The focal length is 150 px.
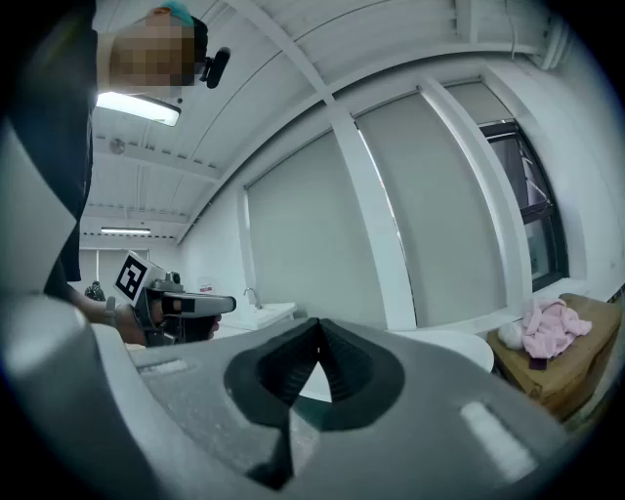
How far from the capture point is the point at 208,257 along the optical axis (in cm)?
258.0

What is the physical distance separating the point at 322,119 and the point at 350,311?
6.797ft

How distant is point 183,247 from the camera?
3855 mm

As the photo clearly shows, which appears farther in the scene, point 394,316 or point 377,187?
point 377,187

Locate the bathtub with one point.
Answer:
(459,347)

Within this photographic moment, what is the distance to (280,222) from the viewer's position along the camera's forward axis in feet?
5.837

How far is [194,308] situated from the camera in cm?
17.1

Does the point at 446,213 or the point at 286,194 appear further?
the point at 286,194

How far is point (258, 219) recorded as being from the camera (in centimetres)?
200.7

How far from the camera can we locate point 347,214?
4.453 feet

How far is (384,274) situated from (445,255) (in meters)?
0.540

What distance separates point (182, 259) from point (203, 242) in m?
2.383

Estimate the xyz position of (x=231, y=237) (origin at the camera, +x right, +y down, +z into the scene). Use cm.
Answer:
(-128.5, -10.8, 208.8)

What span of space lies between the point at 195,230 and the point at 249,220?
7.429ft

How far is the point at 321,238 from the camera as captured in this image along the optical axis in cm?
148.3

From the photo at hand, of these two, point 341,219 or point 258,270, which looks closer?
point 341,219

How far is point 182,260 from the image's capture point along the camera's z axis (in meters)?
3.903

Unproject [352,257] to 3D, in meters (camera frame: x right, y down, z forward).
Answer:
(0.337, 0.115, 1.317)
